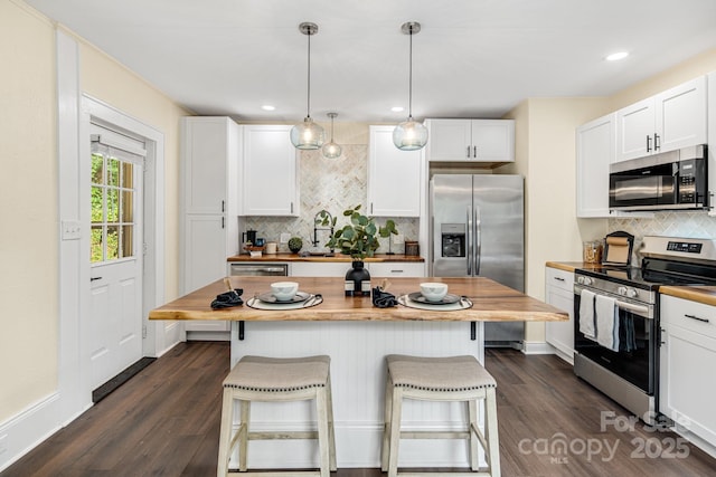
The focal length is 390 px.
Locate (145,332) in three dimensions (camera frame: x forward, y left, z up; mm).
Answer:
(3662, 2004, -888)

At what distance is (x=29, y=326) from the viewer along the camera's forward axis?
222 cm

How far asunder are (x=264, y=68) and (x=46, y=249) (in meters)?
2.00

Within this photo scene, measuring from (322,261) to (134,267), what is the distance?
5.77ft

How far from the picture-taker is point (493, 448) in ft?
5.58

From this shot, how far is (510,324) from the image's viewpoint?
3939 millimetres

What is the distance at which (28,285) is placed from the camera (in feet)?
7.25

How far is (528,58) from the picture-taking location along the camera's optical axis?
2.94 m

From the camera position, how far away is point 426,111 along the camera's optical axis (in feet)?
13.8

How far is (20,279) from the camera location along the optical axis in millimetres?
2158

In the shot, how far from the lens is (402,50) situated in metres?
2.81

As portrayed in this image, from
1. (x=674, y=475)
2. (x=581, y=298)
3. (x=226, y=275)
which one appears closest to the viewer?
(x=674, y=475)

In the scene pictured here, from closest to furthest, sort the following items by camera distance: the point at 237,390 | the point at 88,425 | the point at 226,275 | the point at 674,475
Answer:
1. the point at 237,390
2. the point at 674,475
3. the point at 88,425
4. the point at 226,275

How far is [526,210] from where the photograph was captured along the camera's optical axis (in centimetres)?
392

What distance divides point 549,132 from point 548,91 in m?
0.41

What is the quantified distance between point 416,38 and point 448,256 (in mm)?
2112

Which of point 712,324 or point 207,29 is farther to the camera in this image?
point 207,29

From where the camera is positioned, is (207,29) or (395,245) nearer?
(207,29)

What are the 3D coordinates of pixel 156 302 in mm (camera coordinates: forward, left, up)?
(3664, 1910, -603)

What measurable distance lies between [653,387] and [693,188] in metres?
1.30

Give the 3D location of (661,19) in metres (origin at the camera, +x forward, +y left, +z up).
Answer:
(2.37, -1.85, 1.34)

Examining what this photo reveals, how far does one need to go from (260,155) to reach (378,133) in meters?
1.38

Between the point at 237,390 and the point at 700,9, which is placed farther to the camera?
the point at 700,9
